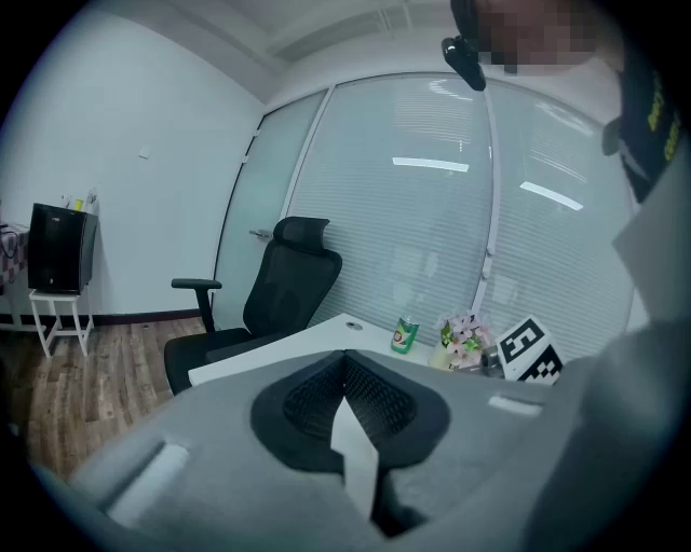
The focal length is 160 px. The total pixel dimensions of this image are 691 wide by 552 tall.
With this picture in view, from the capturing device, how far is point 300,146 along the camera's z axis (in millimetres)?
981

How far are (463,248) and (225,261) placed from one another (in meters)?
1.824

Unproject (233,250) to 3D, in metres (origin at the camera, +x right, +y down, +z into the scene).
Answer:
(-0.994, -0.201, 1.291)

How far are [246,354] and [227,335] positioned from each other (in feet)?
2.120

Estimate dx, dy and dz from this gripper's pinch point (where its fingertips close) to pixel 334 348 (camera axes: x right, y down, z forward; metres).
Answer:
(-0.037, 0.154, 0.310)

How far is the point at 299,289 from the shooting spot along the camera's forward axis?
2.340 ft

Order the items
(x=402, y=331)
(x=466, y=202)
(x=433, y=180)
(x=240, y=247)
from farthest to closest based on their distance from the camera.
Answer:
(x=240, y=247) > (x=433, y=180) > (x=466, y=202) > (x=402, y=331)

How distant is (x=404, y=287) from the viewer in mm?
691

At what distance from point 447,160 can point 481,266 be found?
1.696 feet

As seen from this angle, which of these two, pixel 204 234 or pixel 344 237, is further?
pixel 204 234

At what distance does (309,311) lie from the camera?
66.1 centimetres

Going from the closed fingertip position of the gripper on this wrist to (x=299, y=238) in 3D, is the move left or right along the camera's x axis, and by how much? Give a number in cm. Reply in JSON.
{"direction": "left", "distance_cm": 22.5}

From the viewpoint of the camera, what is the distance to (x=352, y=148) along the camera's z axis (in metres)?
0.814

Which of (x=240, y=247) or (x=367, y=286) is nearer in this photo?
(x=367, y=286)

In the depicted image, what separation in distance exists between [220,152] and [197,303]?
157.5 centimetres

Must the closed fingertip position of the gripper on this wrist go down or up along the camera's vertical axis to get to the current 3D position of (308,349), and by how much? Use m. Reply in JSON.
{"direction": "down", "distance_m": 0.139}

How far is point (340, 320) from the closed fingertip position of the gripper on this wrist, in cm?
54.1

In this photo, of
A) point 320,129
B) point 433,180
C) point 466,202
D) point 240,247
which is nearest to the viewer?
point 466,202

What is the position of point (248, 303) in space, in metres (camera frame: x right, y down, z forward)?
(-0.536, 0.171, 0.829)

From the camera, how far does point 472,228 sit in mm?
570

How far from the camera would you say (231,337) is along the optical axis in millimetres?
742

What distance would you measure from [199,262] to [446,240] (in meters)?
2.004

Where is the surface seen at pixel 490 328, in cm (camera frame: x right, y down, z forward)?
(37.8, 14.4, 32.8)

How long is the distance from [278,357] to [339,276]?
21.51 inches

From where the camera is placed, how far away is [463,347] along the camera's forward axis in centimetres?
32.9

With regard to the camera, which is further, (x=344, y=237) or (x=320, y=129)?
(x=320, y=129)

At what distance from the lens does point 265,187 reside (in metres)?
1.129
